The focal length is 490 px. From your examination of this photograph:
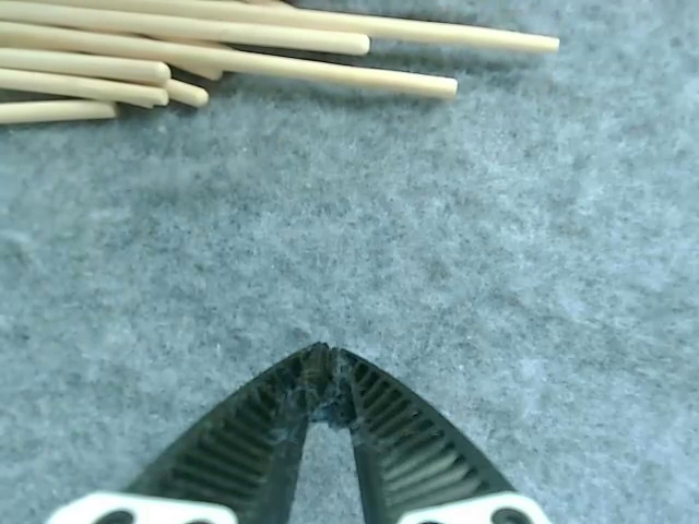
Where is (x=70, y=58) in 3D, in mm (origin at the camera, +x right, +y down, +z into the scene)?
(-87, -61, 147)

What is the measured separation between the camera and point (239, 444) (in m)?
0.090

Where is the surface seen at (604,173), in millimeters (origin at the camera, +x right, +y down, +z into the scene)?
(70, -26, 143)

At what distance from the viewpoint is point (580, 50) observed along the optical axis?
0.492 ft

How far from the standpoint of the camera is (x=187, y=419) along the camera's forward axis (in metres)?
0.135

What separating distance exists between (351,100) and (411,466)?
0.348 feet

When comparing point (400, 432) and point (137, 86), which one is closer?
point (400, 432)

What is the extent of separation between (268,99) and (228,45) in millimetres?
21

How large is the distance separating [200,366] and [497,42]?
126 millimetres

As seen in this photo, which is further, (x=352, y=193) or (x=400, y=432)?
(x=352, y=193)

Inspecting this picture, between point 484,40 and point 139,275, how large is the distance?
0.122 meters

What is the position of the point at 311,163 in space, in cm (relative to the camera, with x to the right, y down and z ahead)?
(-1.5, -3.0, 14.6)

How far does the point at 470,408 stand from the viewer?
13.4 centimetres

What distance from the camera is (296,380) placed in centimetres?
10.9

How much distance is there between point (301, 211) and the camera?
144 mm

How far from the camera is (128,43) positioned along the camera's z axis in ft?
0.487

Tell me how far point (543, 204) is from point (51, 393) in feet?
0.487

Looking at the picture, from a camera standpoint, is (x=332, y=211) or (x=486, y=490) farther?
(x=332, y=211)

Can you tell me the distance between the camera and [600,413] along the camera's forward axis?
0.133 metres

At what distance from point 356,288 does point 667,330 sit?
0.086m

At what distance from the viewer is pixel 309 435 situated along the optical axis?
0.429 feet
